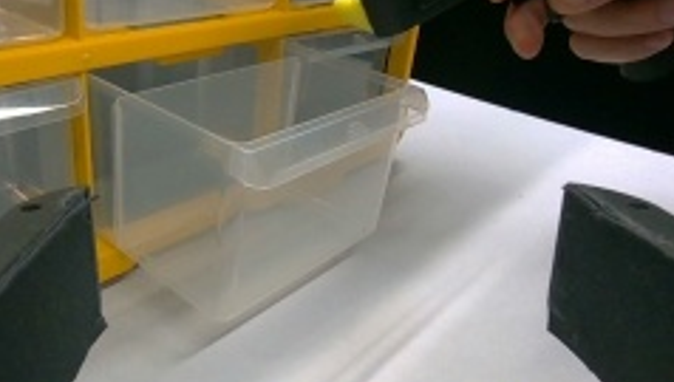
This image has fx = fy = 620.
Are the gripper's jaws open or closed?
Open
What's the depth of the spot at pixel 1,174 in this frame (meters)? A rough figure will do.
0.23 m
I'm trying to tell which is farther from the camera, the spot at pixel 550,247 or the spot at pixel 9,196.
the spot at pixel 550,247
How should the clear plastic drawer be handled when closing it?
Push gently and straight on its front so that it slides back into the yellow frame without jamming.
Check which of the spot at 352,9 and the spot at pixel 632,128 is farther from the camera.
the spot at pixel 632,128
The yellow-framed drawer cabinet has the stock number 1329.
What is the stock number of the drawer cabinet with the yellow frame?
Stock number 1329
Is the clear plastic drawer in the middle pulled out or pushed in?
Out
